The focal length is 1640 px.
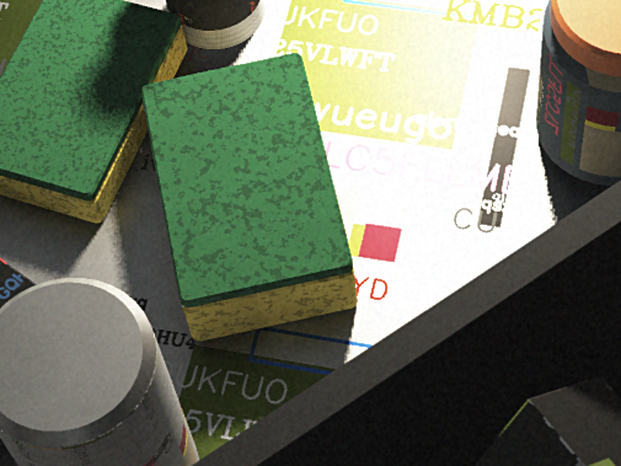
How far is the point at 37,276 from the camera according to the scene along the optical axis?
0.732 m

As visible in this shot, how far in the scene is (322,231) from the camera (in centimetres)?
68.6

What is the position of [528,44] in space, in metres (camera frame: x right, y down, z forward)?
(0.102, -0.089, 0.773)

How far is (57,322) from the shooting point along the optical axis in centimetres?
58.1

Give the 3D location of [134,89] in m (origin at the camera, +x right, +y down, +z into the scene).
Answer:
(-0.080, -0.066, 0.746)

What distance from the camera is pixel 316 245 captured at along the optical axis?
0.683 m

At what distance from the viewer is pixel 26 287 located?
25.29 inches

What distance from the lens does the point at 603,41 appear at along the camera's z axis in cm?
65.1

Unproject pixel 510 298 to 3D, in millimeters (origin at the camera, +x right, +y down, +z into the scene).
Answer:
(64, 21, 521)

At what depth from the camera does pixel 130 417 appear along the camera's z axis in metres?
0.568

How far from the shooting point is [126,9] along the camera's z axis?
30.26 inches

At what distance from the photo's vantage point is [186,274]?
2.235ft

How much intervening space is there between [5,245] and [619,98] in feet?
0.921
